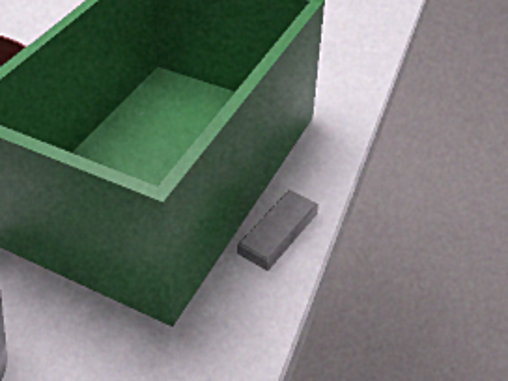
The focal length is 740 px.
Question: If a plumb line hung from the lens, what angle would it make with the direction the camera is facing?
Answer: approx. 44°

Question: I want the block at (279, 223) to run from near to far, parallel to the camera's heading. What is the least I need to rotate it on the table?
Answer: approx. 33°

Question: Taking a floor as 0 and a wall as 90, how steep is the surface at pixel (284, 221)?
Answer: approx. 1°

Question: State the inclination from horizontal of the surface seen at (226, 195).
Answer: approx. 90°

